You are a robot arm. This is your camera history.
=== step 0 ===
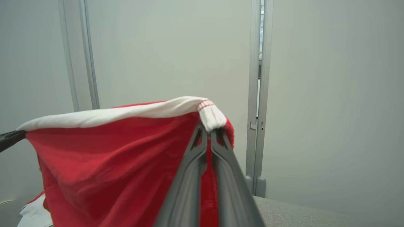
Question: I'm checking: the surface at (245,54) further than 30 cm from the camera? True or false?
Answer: True

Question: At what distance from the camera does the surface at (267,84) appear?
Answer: 57.6 cm

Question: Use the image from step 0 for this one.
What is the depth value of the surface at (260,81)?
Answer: 58.5 cm

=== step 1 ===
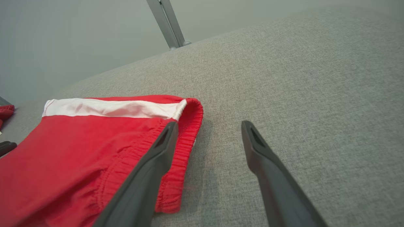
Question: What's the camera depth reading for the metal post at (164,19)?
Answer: 54.2 cm

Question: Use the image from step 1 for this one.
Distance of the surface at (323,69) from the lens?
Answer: 17.6 cm

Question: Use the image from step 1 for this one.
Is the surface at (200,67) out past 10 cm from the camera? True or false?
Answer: True

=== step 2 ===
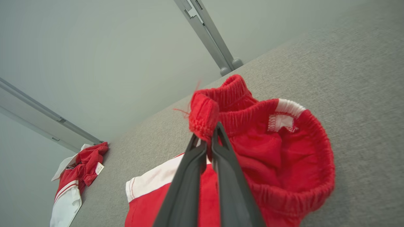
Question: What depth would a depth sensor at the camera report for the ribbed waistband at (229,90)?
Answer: 14.3 cm

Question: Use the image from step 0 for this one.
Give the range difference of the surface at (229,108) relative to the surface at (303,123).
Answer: 9.8 cm

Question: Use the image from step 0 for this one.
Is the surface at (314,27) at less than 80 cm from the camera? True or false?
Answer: True

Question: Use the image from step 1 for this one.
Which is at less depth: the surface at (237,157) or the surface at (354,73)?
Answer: The surface at (237,157)

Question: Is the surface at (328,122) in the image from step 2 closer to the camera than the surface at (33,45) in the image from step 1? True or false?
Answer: True

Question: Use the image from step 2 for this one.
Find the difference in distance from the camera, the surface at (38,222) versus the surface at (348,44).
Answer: 40.8 cm

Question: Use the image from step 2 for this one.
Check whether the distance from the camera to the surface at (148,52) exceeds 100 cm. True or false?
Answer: False

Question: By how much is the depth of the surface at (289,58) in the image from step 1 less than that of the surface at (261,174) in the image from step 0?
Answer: 46.4 cm

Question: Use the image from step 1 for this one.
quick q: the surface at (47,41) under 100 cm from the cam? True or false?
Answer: True

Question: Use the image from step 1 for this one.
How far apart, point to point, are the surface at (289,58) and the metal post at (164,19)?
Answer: 48.6 cm

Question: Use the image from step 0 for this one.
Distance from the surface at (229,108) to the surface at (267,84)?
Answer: 17.1 cm

